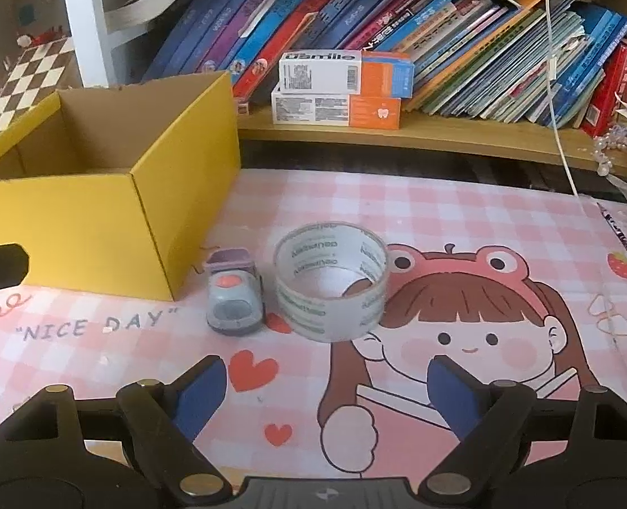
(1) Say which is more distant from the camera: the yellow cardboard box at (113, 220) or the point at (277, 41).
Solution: The point at (277, 41).
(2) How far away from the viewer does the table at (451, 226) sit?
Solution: About 38.6cm.
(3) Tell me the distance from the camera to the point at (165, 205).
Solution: About 29.3cm.
